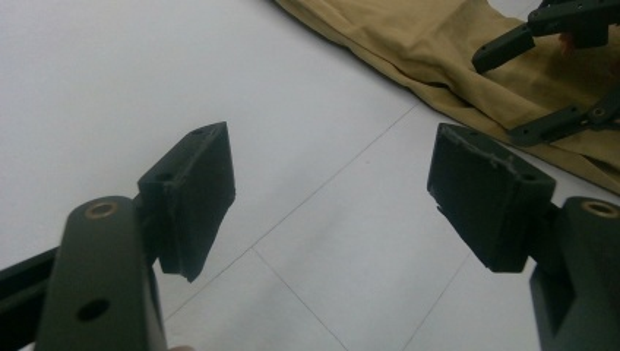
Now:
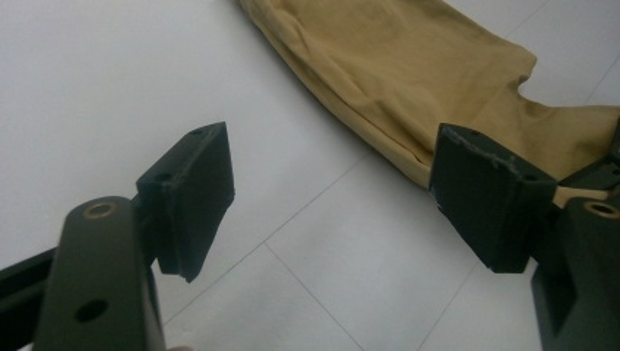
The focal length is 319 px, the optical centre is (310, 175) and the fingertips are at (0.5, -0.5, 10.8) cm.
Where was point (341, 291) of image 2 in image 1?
[328, 293]
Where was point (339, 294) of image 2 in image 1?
[326, 296]
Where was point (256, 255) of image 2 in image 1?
[244, 259]
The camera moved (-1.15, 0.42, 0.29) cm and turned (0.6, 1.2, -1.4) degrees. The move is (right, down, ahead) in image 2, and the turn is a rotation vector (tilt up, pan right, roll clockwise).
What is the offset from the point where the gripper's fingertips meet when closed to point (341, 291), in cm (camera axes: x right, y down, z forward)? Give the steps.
Match in image 1: (328, 293)
Lens distortion: small
Corrected for the turn = (328, 293) rotated by (-0.6, -1.2, 1.4) degrees = (318, 297)
Parallax in x = 318 - 341 = -23 px
Pixels from centre = 318 - 310 = 8 px
Depth = (focal length × move right - pixels from centre × move ahead) / parallax = (319 × (-1.15) - 8 × 0.29) / (-23) = (-366.85 - 2.32) / (-23) = -369.17 / (-23) = 16.1 cm
Right of the camera = (x - centre x) × depth / focal length = (341 - 310) × 16.1 / 319 = 1.6 cm
Down from the camera = (y - centre y) × depth / focal length = (291 - 175) × 16.1 / 319 = 5.9 cm
Offset = (right, down, depth) - fingertips = (1.6, 5.9, 16.1) - (0.5, -0.5, 10.8) = (1.1, 6.4, 5.3) cm
Between the fingers? no
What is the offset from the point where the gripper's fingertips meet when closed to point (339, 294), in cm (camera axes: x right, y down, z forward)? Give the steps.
Match in image 1: (326, 296)
Lens distortion: small
Corrected for the turn = (326, 296) rotated by (-0.6, -1.2, 1.4) degrees = (316, 300)
Parallax in x = 316 - 339 = -23 px
Pixels from centre = 316 - 310 = 6 px
Depth = (focal length × move right - pixels from centre × move ahead) / parallax = (319 × (-1.15) - 6 × 0.29) / (-23) = (-366.85 - 1.74) / (-23) = -368.59 / (-23) = 16.0 cm
Right of the camera = (x - centre x) × depth / focal length = (339 - 310) × 16.0 / 319 = 1.5 cm
Down from the camera = (y - centre y) × depth / focal length = (294 - 175) × 16.0 / 319 = 6.0 cm
Offset = (right, down, depth) - fingertips = (1.5, 6.0, 16.0) - (0.5, -0.5, 10.8) = (1.0, 6.5, 5.2) cm
Between the fingers? no
